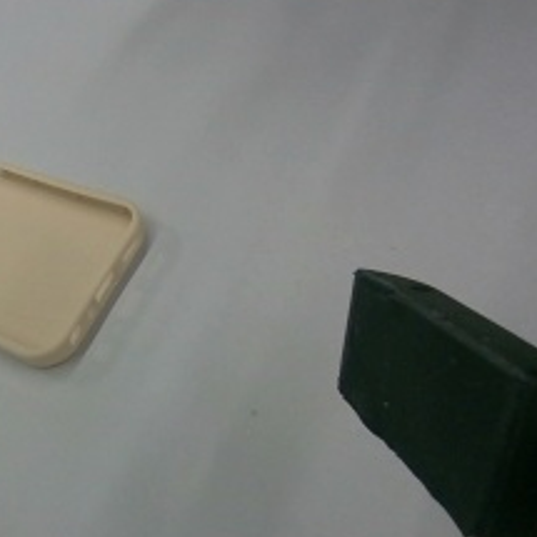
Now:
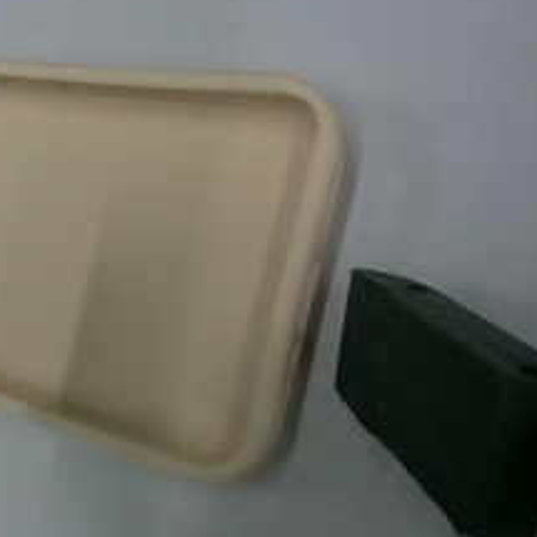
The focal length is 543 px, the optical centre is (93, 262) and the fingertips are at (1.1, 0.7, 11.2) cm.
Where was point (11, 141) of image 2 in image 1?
out of view
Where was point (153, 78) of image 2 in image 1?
[76, 189]
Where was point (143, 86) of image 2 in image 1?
[71, 191]
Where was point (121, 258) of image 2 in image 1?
[32, 267]
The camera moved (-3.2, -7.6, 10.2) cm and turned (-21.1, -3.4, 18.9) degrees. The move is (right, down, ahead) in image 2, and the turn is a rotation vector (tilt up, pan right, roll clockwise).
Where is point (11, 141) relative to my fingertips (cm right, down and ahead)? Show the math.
Same point in image 1: out of view, so can't triangulate
Estimated depth ≈ 14.4 cm
Right of the camera = (x - centre x) × depth / focal length = (11 - 93) × 14.4 / 543 = -2.2 cm
Down from the camera = (y - centre y) × depth / focal length = (141 - 262) × 14.4 / 543 = -3.2 cm
Offset = (right, down, depth) - fingertips = (-2.2, -3.2, 14.4) - (1.1, 0.7, 11.2) = (-3.3, -3.9, 3.2) cm
Between the fingers? no
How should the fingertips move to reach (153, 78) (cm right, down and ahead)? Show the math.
Same point in image 1: (76, 189)
Lens distortion: small
With the camera's turn undone = (76, 189) rotated by (21.1, 3.4, -18.9) degrees = (47, -26)
Shift in x = 47 - 153 = -106 px
Pixels from centre = 47 - 93 = -46 px
Depth = (focal length × move right - pixels from centre × move ahead) / shift = (543 × (-3.2) - (-46) × 10.2) / (-106) = (-1737.6 - (-469.2)) / (-106) = -1268.4 / (-106) = 12.0 cm
Right of the camera = (x - centre x) × depth / focal length = (153 - 93) × 12.0 / 543 = 1.3 cm
Down from the camera = (y - centre y) × depth / focal length = (78 - 262) × 12.0 / 543 = -4.1 cm
Offset = (right, down, depth) - fingertips = (1.3, -4.1, 12.0) - (1.1, 0.7, 11.2) = (0.2, -4.8, 0.8) cm
Between the fingers? no
